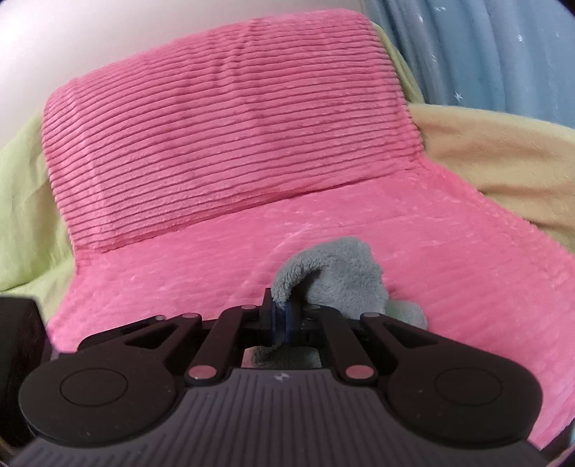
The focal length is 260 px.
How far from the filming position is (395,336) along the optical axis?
7.8cm

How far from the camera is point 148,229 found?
0.511 meters

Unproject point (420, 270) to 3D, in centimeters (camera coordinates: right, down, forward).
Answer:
(15.2, 4.2, 26.8)

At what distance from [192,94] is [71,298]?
471 mm

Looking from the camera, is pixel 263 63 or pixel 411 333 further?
pixel 263 63

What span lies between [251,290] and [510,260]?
0.316m

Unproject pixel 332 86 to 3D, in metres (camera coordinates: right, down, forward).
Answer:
(0.105, -0.312, 0.504)

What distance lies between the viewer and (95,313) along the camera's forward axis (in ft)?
1.091

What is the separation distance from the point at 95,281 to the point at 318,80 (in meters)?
0.610

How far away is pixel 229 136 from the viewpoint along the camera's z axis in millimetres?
492

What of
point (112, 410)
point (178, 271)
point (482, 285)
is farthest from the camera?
point (178, 271)

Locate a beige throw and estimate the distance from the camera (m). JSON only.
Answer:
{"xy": [503, 158], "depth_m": 0.307}

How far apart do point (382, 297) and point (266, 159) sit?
1.413 ft

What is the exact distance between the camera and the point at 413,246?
1.007ft

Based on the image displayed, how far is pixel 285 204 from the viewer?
1.695 feet

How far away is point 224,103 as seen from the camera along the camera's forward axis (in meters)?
0.479

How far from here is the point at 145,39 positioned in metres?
0.540

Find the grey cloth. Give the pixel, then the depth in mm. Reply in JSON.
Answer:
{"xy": [338, 277], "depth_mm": 122}

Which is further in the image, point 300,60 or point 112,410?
point 300,60
